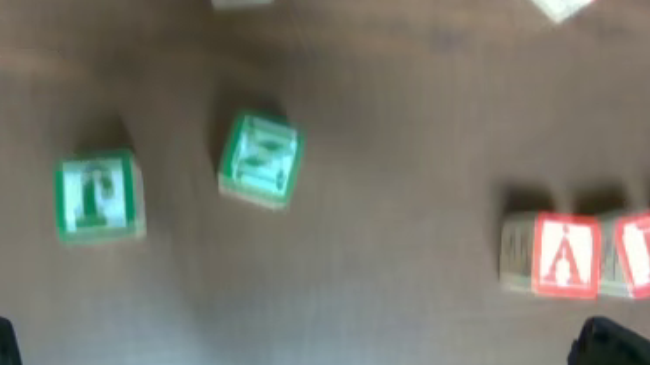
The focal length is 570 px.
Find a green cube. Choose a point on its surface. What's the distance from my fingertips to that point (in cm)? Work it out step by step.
Where the fingertips would meet: at (285, 352), depth ≈ 9.5 cm
Green cube: at (261, 161), depth ≈ 22.9 cm
Ahead = object depth - fingertip depth = 22.9 - 9.5 = 13.4 cm
Right of the fingertips ≈ -1.1 cm
Down from the fingertips ≈ -3.0 cm
Total distance = √(ahead² + right² + down²) = √(13.4² + (-1.1)² + (-3.0)²) = 13.8 cm
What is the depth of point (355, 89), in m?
0.270
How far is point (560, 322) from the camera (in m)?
0.265
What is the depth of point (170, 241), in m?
0.249
